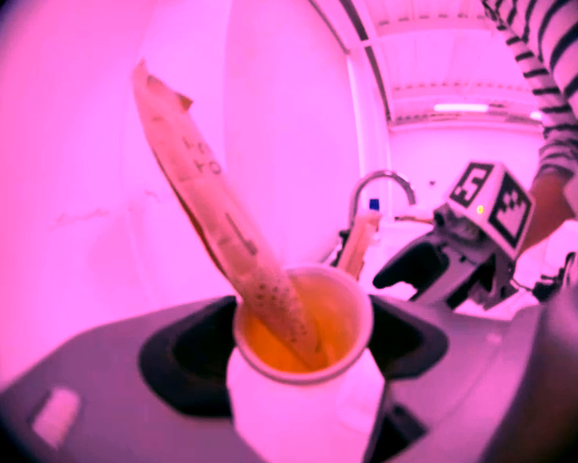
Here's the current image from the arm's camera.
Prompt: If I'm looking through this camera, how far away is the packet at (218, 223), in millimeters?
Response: 71

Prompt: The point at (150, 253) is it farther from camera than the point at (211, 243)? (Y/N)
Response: Y.

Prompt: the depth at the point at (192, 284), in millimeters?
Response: 251

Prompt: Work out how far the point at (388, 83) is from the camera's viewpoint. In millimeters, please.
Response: 1605

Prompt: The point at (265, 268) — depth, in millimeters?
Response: 81

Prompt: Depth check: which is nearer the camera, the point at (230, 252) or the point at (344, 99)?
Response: point at (230, 252)

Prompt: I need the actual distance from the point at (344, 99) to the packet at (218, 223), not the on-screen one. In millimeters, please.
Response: 1432

